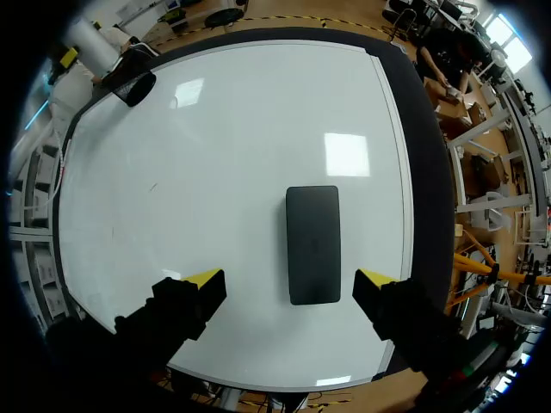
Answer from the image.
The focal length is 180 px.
The estimated width of the eraser is 47 mm.
The eraser appears at a camera distance of 153 mm.
